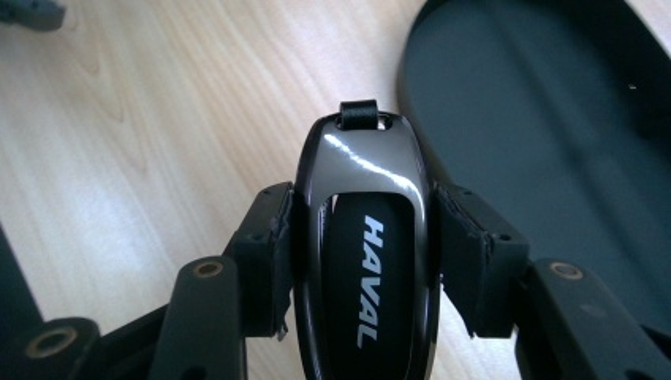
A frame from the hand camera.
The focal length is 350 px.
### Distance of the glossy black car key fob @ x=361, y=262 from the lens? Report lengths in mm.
84

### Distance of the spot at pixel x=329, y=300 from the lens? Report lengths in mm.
85

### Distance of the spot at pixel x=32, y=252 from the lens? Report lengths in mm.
224

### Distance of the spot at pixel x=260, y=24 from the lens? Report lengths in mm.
241

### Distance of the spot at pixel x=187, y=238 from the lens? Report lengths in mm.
225

